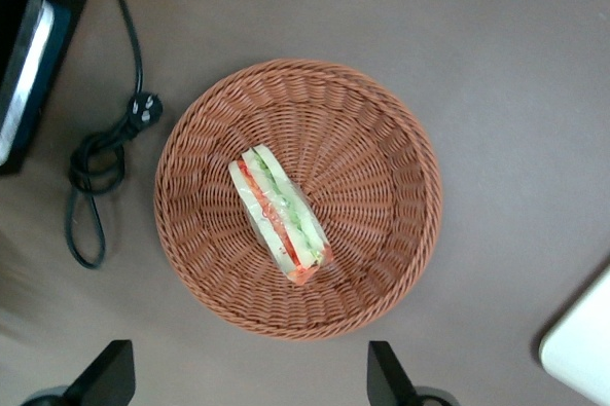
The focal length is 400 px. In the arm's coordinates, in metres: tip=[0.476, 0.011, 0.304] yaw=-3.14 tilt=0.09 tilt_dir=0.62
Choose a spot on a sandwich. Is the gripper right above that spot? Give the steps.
Sandwich: pixel (281, 215)
Where the gripper would land: (285, 229)
Offset right in the image ~ -0.005 m
Offset up in the image ~ 0.010 m
Image right, in the arm's axes = (cos(yaw), sin(yaw)) = (cos(-3.14), sin(-3.14)) = (-1.000, -0.002)
Image up, in the arm's axes = (-sin(yaw), cos(yaw)) = (0.002, -1.000)
Move = offset right * image right + offset up * image up = -0.005 * (-1.000, -0.002) + 0.010 * (0.002, -1.000) = (0.005, -0.010) m
Goal = tip + move = (0.476, 0.011) + (0.005, -0.010) = (0.481, 0.001) m
Distance to move = sqrt(0.005**2 + (-0.010)**2) = 0.011 m
Lined up (within 0.02 m)? 0.011 < 0.02, so yes
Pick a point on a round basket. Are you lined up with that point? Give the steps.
Round basket: pixel (384, 152)
Where the gripper would land: (285, 229)
Offset right in the image ~ 0.100 m
Offset up in the image ~ 0.063 m
Image right, in the arm's axes = (cos(yaw), sin(yaw)) = (cos(-3.14), sin(-3.14)) = (-1.000, -0.002)
Image up, in the arm's axes = (-sin(yaw), cos(yaw)) = (0.002, -1.000)
Move = offset right * image right + offset up * image up = 0.100 * (-1.000, -0.002) + 0.063 * (0.002, -1.000) = (-0.100, -0.063) m
Goal = tip + move = (0.476, 0.011) + (-0.100, -0.063) = (0.376, -0.052) m
Distance to move = sqrt((-0.100)**2 + (-0.063)**2) = 0.118 m
Lined up (within 0.02 m)? 0.118 >= 0.02, so no
